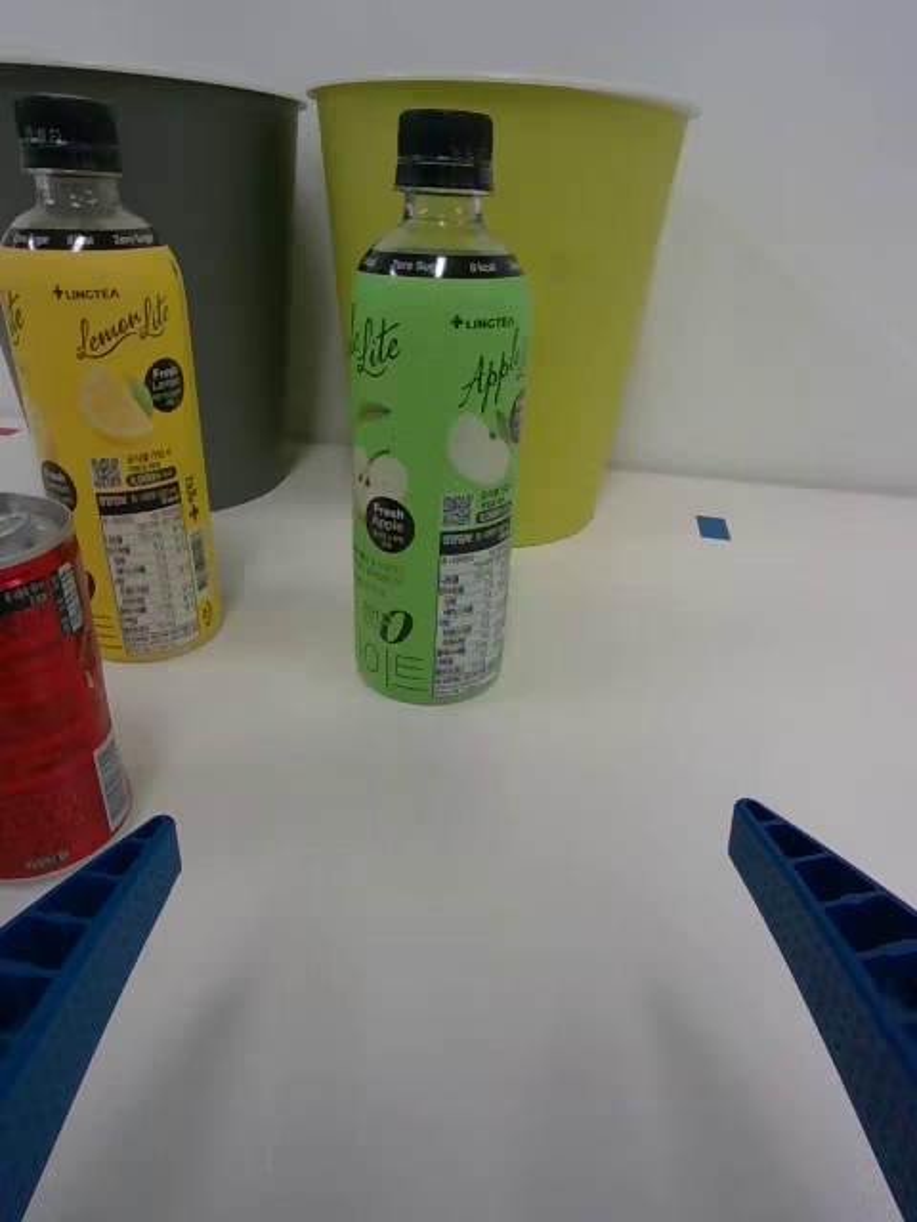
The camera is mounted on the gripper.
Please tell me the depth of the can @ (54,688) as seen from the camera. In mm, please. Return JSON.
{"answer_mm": 200}
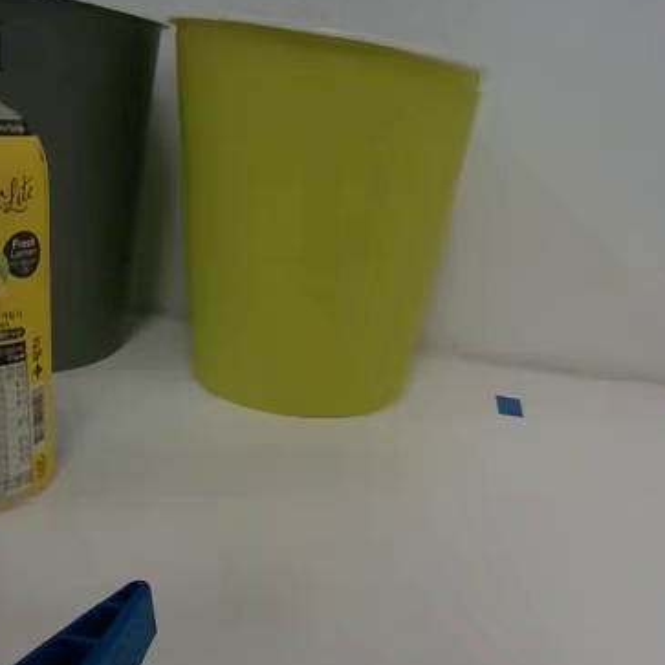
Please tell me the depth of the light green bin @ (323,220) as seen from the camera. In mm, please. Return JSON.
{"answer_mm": 417}
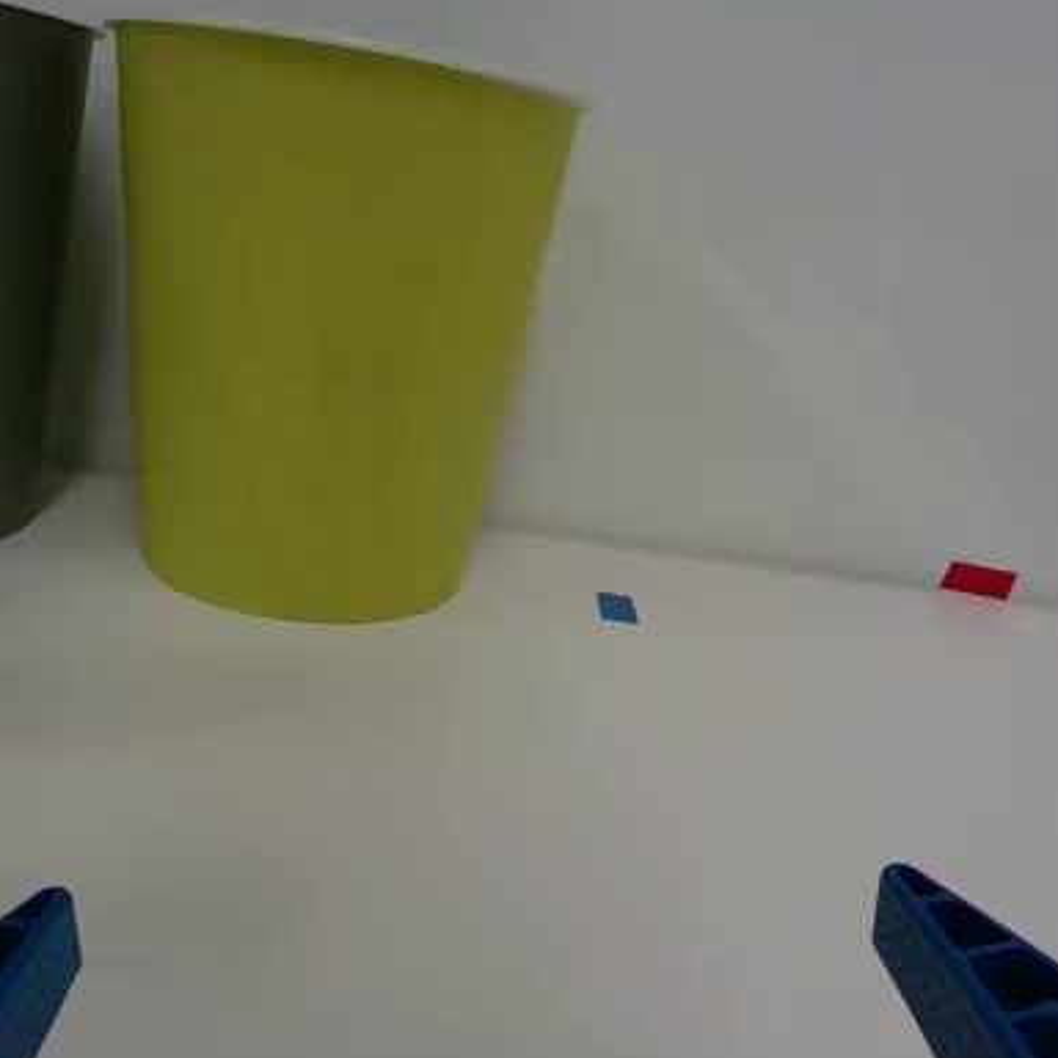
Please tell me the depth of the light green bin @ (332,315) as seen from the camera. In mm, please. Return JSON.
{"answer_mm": 415}
